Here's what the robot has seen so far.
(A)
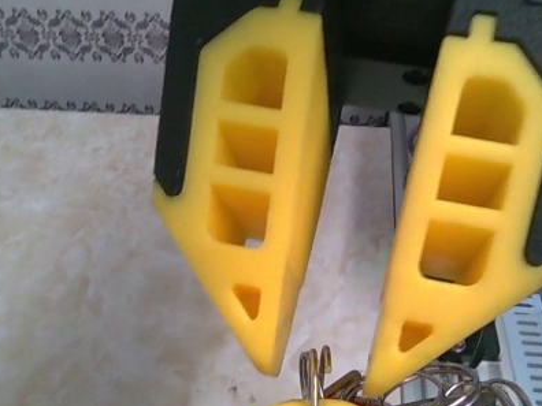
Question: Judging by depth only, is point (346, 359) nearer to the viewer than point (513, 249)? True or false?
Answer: False.

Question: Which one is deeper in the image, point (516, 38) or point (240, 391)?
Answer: Point (240, 391).

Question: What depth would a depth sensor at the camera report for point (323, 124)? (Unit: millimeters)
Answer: 113 mm.

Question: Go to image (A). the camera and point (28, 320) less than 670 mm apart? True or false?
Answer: True.

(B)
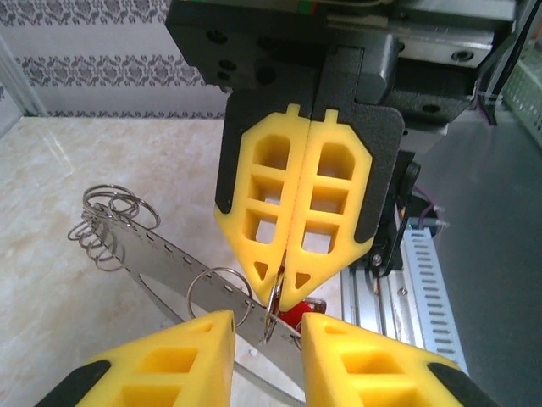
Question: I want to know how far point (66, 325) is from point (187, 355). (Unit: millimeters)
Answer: 428 mm.

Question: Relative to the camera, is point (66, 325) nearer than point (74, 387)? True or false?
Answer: False.

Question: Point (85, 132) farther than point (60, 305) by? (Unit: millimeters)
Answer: 270 mm.

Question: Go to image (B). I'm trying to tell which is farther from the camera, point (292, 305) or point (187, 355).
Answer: Point (292, 305).

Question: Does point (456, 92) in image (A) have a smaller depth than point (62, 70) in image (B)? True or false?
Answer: True.

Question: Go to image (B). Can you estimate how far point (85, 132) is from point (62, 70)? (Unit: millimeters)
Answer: 171 mm.

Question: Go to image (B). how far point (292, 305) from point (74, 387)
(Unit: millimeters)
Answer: 68 mm.

